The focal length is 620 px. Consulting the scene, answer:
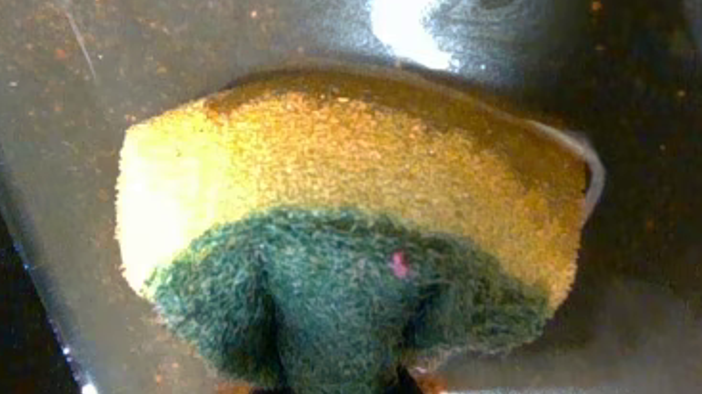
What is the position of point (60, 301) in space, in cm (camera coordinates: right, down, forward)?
(-5.3, 1.9, 11.4)

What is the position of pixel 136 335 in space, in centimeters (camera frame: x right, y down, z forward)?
(-3.9, 2.5, 11.4)

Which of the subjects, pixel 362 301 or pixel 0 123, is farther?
pixel 0 123

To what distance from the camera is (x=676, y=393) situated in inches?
3.55

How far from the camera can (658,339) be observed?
8.7cm

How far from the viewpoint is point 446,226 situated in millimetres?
74

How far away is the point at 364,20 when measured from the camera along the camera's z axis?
74 millimetres

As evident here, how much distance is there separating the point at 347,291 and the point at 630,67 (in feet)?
0.138

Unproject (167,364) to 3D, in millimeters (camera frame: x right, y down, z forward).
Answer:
(-34, 30, 115)

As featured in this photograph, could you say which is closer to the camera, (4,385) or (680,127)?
(680,127)

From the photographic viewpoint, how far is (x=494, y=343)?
84 millimetres

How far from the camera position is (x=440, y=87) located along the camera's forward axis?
77 millimetres

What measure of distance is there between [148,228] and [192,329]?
14 millimetres

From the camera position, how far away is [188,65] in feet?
0.280

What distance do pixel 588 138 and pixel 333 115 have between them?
0.032 metres

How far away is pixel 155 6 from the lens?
8.2cm

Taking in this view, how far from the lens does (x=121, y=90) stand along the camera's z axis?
0.090 meters

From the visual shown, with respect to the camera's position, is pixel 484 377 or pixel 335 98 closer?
pixel 335 98

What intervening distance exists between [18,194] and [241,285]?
0.052m

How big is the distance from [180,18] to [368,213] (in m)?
0.037

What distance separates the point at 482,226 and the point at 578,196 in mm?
15
